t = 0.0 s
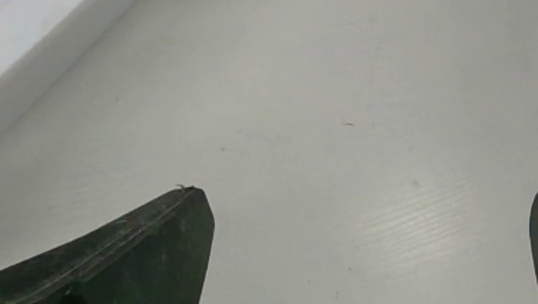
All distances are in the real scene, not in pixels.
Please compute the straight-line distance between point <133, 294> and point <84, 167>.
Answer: ~274 mm
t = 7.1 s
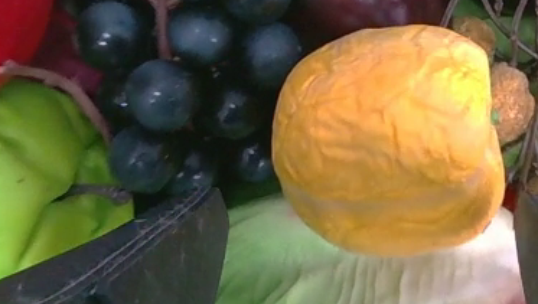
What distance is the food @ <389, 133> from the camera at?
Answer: ~136 mm
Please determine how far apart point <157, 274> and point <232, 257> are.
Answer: ~79 mm
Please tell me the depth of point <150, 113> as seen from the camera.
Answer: ~162 mm
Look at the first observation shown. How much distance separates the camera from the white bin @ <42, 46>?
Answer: ~245 mm
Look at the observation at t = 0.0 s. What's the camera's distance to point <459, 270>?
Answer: ~415 mm
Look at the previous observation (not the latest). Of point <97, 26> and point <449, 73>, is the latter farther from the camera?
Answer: yes
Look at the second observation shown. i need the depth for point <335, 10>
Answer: ~170 mm
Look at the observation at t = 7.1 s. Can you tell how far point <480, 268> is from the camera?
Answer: ~184 mm
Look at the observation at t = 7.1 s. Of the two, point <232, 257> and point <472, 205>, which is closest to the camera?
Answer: point <472, 205>
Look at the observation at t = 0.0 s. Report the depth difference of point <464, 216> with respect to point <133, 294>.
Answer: ~321 mm
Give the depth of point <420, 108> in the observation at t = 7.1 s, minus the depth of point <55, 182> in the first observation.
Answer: -233 mm
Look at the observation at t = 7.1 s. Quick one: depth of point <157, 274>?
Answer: ~114 mm
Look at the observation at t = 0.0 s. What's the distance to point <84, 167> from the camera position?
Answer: ~375 mm
